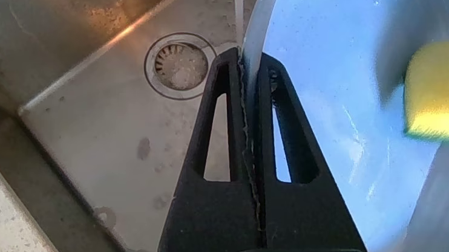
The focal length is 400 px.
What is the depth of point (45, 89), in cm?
60.3
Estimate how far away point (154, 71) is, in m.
0.63
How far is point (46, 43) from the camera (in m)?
0.54
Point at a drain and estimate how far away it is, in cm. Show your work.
Pixel: (180, 55)
Endpoints: (166, 97), (188, 33)
Size in the image = √((188 - 166)² + (97 - 33)²) = 68 px
Actual size ≈ 11.4 cm
Depth = focal length · actual size / size in the image = 400 · 11.4 / 68 = 67.1 cm
